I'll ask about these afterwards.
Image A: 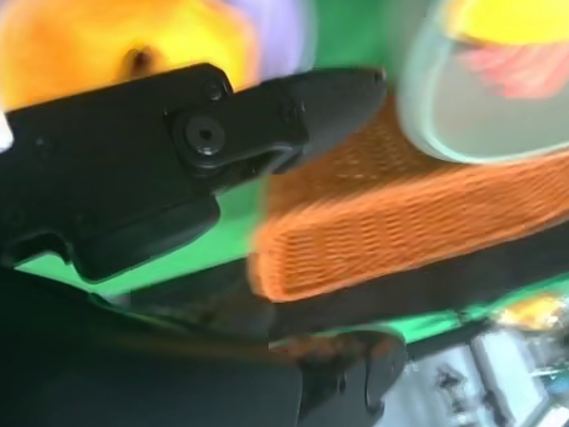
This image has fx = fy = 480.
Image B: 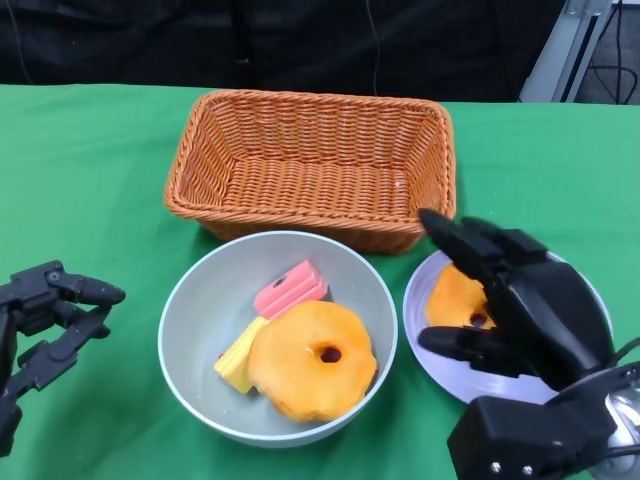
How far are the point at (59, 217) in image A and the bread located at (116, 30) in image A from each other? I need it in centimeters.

Approximately 13.6 cm.

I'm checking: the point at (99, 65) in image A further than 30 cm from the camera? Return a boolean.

False

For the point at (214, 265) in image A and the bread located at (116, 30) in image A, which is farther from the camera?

The point at (214, 265) in image A.

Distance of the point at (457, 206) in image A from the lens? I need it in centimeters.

Approximately 41.1 cm.

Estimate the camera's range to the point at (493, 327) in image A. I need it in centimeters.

Approximately 107.9 cm.

